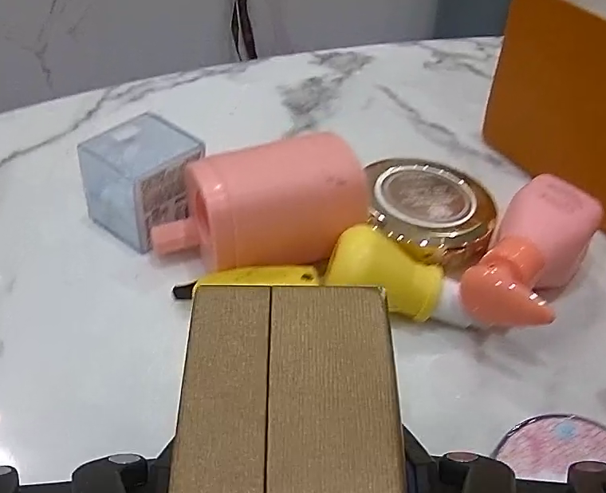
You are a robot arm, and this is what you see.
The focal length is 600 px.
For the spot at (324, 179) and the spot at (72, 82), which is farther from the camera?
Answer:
spot at (72, 82)
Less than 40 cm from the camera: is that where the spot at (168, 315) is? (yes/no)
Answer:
yes
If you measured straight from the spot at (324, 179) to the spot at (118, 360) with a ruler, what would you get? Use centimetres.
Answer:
11.6
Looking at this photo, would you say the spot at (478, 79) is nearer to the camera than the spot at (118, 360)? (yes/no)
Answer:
no
